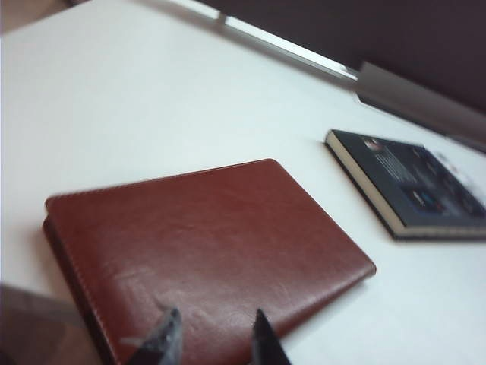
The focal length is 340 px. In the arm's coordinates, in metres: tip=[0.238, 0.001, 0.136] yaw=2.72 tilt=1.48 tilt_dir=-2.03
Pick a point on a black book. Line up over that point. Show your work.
Black book: at (414, 186)
Going straight down, the gripper lands: below the image
Error right in the image ~ 0.259 m
Error up in the image ~ 0.305 m
Image right, in the arm's axes = (cos(yaw), sin(yaw)) = (cos(2.72), sin(2.72)) = (-0.912, 0.409)
Image up, in the arm's axes = (-sin(yaw), cos(yaw)) = (-0.409, -0.912)
Move = error right * image right + error up * image up = 0.259 * (-0.912, 0.409) + 0.305 * (-0.409, -0.912) = (-0.361, -0.172) m
Target = tip + move = (0.238, 0.001) + (-0.361, -0.172) = (-0.123, -0.171) m
Length of the move = sqrt((-0.361)**2 + (-0.172)**2) = 0.400 m
Lined up before the move (within 0.02 m)? 0.400 >= 0.02, so no
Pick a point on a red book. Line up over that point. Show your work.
Red book: at (206, 243)
Going straight down, the gripper lands: below the image
Error right in the image ~ 0.009 m
Error up in the image ~ 0.119 m
Image right, in the arm's axes = (cos(yaw), sin(yaw)) = (cos(2.72), sin(2.72)) = (-0.912, 0.409)
Image up, in the arm's axes = (-sin(yaw), cos(yaw)) = (-0.409, -0.912)
Move = error right * image right + error up * image up = 0.009 * (-0.912, 0.409) + 0.119 * (-0.409, -0.912) = (-0.057, -0.105) m
Target = tip + move = (0.238, 0.001) + (-0.057, -0.105) = (0.181, -0.104) m
Length of the move = sqrt((-0.057)**2 + (-0.105)**2) = 0.119 m
Lined up before the move (within 0.02 m)? 0.119 >= 0.02, so no
